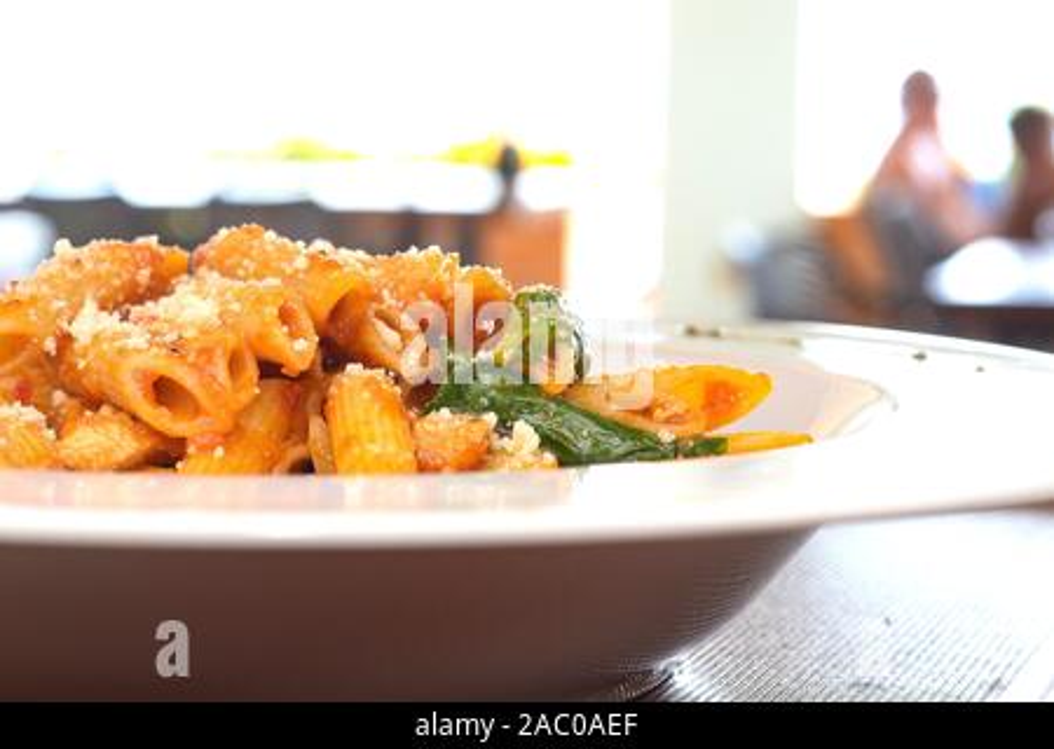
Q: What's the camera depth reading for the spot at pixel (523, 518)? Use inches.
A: 14.1 inches.
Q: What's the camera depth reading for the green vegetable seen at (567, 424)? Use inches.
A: 18.9 inches.
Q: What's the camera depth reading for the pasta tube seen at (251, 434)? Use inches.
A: 17.9 inches.
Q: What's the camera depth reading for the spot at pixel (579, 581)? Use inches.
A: 15.6 inches.
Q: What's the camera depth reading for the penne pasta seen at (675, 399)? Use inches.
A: 20.0 inches.
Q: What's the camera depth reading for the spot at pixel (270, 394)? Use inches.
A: 18.4 inches.
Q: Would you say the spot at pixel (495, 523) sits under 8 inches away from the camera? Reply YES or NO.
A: NO.
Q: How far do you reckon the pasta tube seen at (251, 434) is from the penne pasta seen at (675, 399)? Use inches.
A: 4.0 inches.
